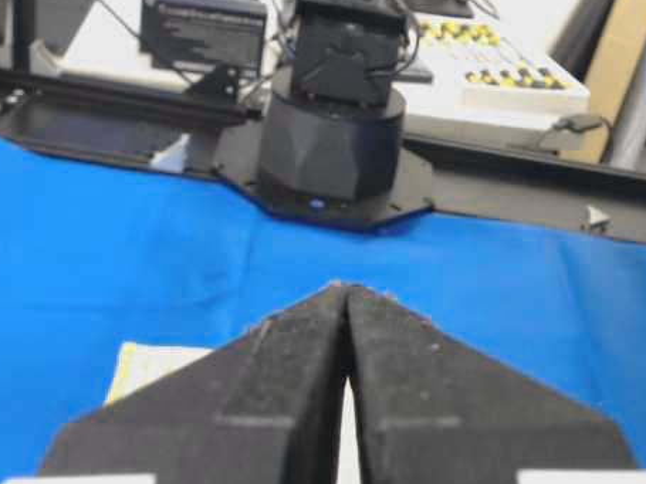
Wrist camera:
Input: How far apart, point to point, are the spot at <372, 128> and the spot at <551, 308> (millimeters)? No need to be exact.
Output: approx. 204 mm
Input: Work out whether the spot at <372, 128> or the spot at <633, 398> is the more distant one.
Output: the spot at <372, 128>
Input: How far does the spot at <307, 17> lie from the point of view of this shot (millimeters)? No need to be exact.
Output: approx. 702 mm
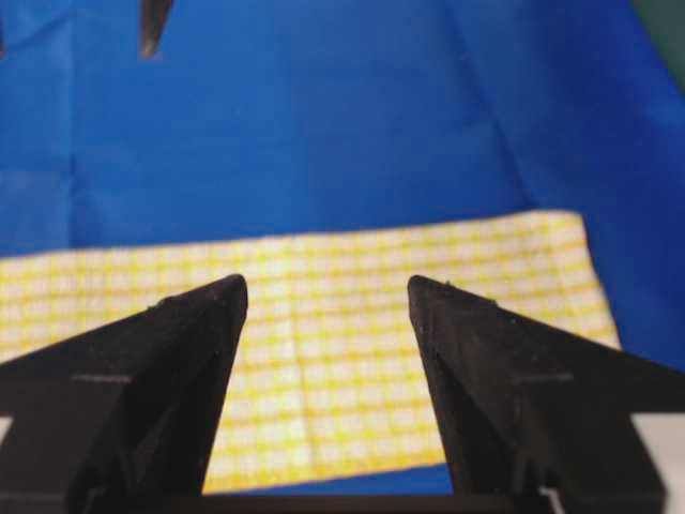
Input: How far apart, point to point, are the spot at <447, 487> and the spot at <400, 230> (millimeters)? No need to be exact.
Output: approx. 149 mm
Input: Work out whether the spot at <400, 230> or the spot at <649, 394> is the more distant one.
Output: the spot at <400, 230>
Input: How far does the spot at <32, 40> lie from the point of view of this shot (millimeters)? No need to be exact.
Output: approx. 485 mm
